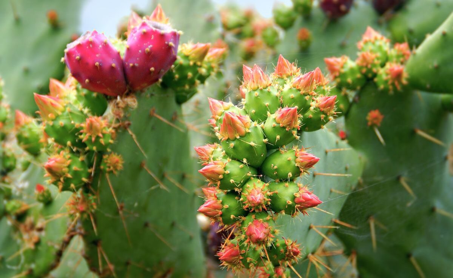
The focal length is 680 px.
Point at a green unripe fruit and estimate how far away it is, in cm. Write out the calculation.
Pixel: (247, 147)
Endpoints: (222, 148), (265, 146)
Apparent size = sqrt((265 - 222)^2 + (148 - 146)^2) = 43 px
Real size: about 3.8 cm
Distance = focal length * real size / apparent size = 680 * 3.8 / 43 = 60.1 cm
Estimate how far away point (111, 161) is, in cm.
72.7
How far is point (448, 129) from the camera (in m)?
0.92
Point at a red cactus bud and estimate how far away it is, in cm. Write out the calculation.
Pixel: (234, 126)
Endpoints: (220, 133), (249, 118)
Apparent size = sqrt((249 - 220)^2 + (133 - 118)^2) = 33 px
Real size: about 2.9 cm
Distance = focal length * real size / apparent size = 680 * 2.9 / 33 = 59.8 cm
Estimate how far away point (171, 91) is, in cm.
79.4
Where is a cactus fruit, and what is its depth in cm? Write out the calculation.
Pixel: (96, 64)
Endpoints: (75, 40), (122, 94)
Apparent size = sqrt((122 - 75)^2 + (94 - 40)^2) = 72 px
Real size: about 7.0 cm
Distance = focal length * real size / apparent size = 680 * 7.0 / 72 = 66.1 cm
